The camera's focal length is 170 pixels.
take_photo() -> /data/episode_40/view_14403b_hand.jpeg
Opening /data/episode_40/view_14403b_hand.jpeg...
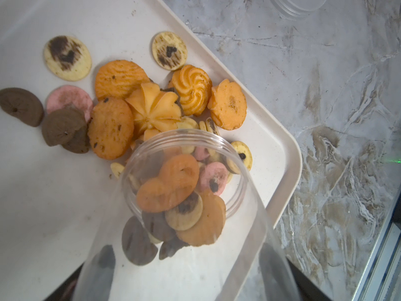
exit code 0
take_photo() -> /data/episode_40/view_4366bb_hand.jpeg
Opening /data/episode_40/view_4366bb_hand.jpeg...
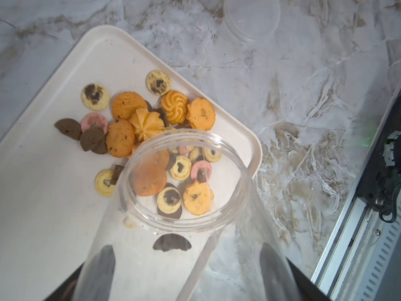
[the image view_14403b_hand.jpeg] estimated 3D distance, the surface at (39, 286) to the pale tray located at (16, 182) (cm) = 7
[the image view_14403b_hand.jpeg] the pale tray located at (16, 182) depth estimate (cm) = 11
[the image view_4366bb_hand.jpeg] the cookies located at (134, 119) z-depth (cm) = 19
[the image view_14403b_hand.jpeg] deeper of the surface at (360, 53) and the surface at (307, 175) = surface at (360, 53)
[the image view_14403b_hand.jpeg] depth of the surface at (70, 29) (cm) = 12
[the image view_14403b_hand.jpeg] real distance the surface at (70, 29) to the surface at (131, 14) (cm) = 5
